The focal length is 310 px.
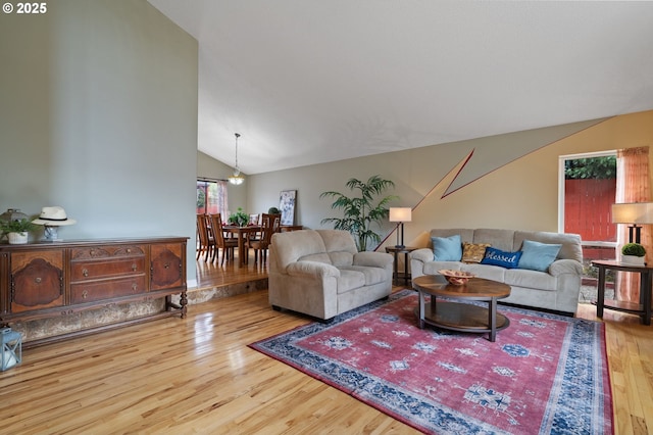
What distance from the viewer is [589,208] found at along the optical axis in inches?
169

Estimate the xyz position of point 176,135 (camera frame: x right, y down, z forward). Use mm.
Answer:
(-1888, -1031, 3891)

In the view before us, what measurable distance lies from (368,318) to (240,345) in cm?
138

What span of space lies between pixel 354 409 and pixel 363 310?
1.84 m

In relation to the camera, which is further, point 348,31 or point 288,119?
point 288,119

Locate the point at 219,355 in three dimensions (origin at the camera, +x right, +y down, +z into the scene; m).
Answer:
(-0.84, 1.10, 2.46)

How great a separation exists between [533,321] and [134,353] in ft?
12.7

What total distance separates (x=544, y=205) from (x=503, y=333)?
2.37 meters

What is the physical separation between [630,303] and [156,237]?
5.40m

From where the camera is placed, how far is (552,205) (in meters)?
4.33

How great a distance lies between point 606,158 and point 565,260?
66.8 inches

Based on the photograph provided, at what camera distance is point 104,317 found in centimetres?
315

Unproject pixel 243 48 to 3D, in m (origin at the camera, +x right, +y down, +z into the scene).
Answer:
(-1.08, -2.20, 4.03)

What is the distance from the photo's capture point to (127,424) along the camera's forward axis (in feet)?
5.42

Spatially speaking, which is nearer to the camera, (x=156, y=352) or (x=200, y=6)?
(x=156, y=352)

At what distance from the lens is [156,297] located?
3.23 meters

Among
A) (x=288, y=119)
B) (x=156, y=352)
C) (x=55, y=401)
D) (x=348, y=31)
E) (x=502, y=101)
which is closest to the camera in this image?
(x=55, y=401)

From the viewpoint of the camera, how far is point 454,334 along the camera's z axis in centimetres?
290

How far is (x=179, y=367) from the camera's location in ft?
7.48

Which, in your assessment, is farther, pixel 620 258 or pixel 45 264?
pixel 620 258

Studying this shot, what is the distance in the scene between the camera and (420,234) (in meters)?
5.57

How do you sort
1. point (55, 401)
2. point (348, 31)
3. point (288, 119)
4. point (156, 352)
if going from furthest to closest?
1. point (288, 119)
2. point (348, 31)
3. point (156, 352)
4. point (55, 401)

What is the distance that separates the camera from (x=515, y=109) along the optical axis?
4105 mm
